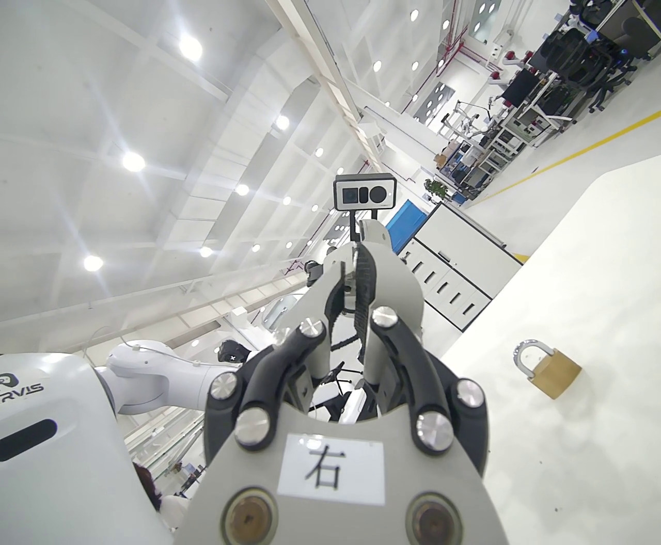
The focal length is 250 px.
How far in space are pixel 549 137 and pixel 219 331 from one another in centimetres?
738.3

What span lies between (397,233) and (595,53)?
3.534 metres

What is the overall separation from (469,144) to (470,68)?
181.0cm

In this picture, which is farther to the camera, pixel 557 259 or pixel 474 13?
pixel 474 13

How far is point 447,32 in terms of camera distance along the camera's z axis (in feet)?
17.105

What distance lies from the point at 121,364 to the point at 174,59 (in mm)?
3328

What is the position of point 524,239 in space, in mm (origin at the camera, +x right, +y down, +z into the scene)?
(1848, -199, 2421)

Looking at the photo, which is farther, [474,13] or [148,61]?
[474,13]

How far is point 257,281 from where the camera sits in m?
6.245

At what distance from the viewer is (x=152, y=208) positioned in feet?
10.698

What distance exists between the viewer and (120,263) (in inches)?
130.06

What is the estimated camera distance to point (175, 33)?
229.6 cm

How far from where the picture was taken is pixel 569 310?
30.8 cm

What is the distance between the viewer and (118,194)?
9.265 ft

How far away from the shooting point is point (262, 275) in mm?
6241

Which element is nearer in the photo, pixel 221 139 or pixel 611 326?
pixel 611 326

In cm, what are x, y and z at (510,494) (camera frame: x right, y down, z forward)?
(16.3, 22.3, 21.5)

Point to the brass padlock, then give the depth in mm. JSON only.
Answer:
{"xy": [547, 371], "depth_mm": 246}
